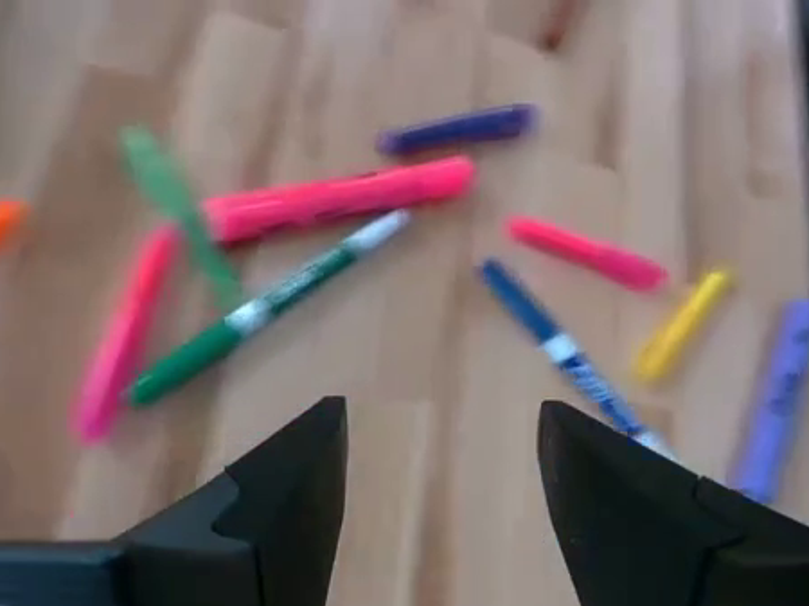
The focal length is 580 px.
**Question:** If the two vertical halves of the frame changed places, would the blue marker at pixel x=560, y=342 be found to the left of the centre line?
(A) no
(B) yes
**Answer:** (B) yes

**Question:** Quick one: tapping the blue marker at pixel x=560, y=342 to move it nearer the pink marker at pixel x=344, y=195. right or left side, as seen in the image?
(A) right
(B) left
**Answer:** (A) right

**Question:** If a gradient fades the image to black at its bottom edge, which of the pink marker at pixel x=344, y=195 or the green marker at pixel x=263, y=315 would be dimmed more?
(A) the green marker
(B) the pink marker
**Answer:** (A) the green marker

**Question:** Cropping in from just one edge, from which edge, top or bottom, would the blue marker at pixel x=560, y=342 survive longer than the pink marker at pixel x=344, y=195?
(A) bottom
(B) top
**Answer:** (B) top

